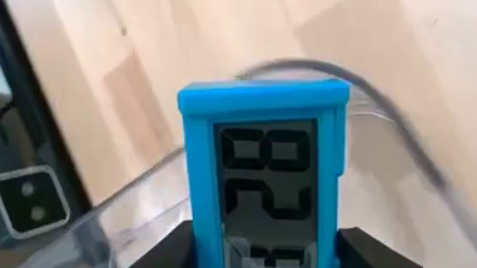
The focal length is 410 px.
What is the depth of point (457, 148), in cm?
17.4
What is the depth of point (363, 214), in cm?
19.9
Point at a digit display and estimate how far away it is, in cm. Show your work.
Location: (267, 168)
Edges: (220, 217), (315, 212)
Size in the image = √((315 − 220)² + (217 − 212)²) = 95 px
Actual size ≈ 2.2 cm
Depth = focal length × actual size ÷ size in the image = 410 × 2.2 ÷ 95 = 9.5 cm
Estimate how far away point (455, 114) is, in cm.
17.2
